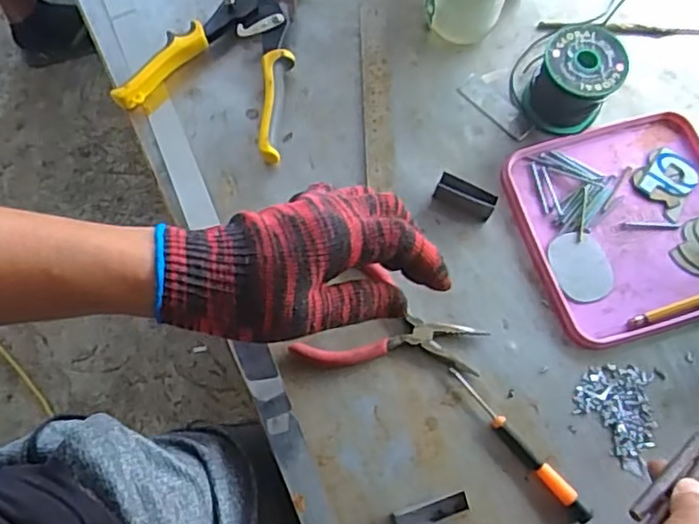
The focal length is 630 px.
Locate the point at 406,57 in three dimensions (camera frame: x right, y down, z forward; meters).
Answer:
(0.054, -0.196, 0.606)

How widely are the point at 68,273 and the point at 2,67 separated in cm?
140.3

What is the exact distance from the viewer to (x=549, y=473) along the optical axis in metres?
0.477

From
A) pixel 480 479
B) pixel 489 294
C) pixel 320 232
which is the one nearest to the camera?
pixel 320 232

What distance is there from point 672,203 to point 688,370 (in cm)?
14.8

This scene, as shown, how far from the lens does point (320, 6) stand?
0.625 metres

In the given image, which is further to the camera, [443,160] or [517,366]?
[443,160]

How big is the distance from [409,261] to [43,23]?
1381 millimetres

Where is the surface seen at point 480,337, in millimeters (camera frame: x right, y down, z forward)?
(108, 62, 519)

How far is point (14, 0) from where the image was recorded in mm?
1385

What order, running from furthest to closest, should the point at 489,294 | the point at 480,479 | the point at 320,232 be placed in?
the point at 489,294 > the point at 480,479 > the point at 320,232

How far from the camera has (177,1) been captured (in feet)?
2.032

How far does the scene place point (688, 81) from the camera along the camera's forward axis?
613 mm

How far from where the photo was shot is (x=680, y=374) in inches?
20.36

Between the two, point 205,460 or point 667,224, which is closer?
point 205,460

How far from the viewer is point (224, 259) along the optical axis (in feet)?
1.114

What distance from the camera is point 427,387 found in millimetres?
506

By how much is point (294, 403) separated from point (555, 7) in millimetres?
461

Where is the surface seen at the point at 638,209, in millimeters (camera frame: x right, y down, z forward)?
(256, -47, 562)

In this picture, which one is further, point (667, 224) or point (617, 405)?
point (667, 224)

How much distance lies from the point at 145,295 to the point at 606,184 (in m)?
0.419

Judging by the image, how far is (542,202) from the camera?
561mm

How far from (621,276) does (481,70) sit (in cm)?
23.3
